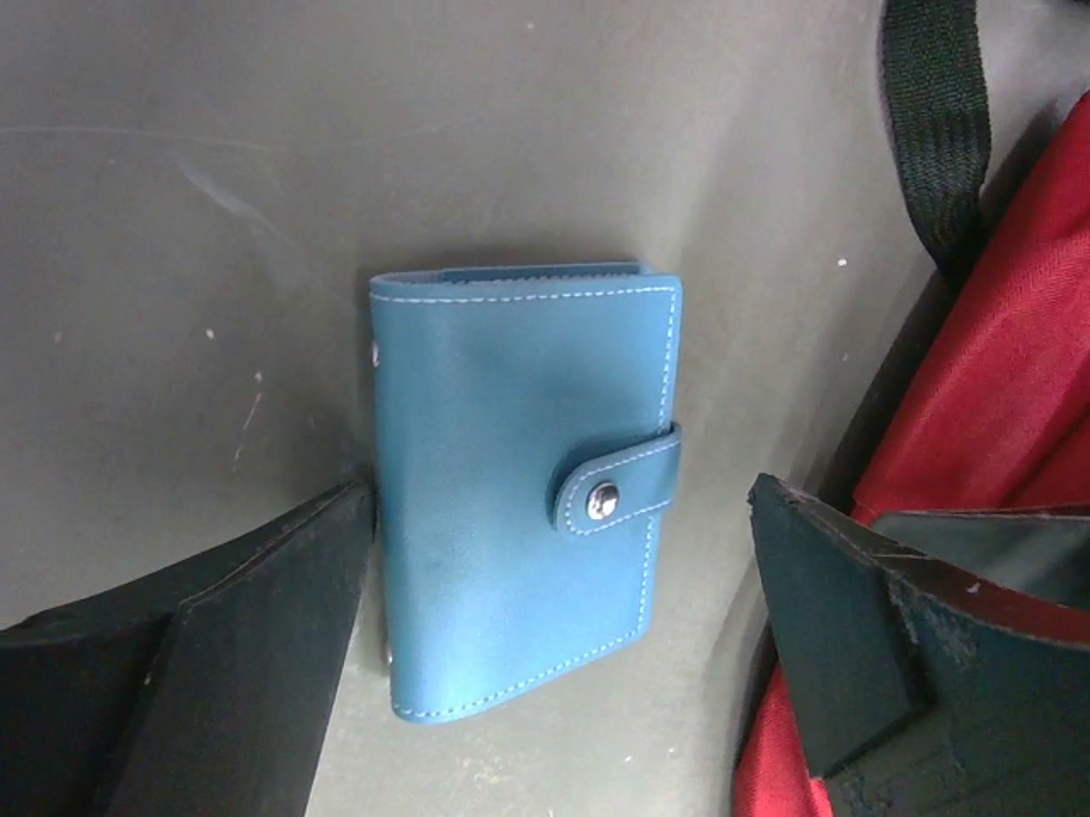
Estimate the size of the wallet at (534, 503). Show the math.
Real span ≈ 10.3 cm
Endpoints: (524, 267), (542, 683)
Span in the image = √((542 - 524)² + (683 - 267)²) = 416 px
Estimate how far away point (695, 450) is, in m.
0.205
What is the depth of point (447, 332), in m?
0.129
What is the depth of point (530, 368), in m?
0.141
